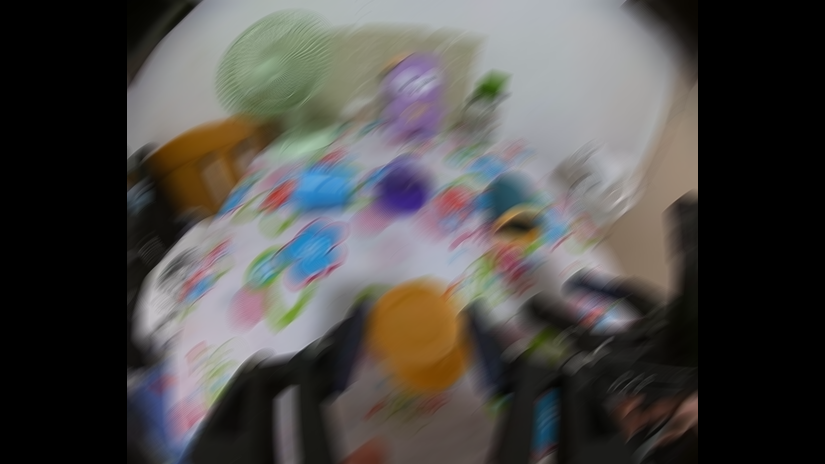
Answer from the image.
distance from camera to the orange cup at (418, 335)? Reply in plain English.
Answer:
Roughly 3.9 in.
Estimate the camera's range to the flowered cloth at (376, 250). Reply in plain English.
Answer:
I'd estimate 10.4 in.
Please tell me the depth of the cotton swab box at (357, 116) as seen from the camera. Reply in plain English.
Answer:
The cotton swab box at (357, 116) sits about 18.0 in away.
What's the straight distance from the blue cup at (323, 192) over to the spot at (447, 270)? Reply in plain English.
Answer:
7.3 in
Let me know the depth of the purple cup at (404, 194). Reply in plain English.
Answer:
Estimated at 12.6 in.
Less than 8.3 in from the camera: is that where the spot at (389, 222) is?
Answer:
no
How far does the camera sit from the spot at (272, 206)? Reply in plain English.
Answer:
About 11.8 in from the camera.
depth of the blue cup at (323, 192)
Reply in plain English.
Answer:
Roughly 10.3 in.
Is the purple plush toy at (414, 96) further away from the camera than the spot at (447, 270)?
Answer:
yes
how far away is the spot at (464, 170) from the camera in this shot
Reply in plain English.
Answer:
Around 15.9 in.
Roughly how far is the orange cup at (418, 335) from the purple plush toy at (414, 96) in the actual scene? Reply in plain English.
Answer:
About 19.1 in.
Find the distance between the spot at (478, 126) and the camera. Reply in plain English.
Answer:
About 17.0 in from the camera.
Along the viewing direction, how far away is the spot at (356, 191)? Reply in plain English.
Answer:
That's 13.1 in.
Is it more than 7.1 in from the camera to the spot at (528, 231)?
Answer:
yes
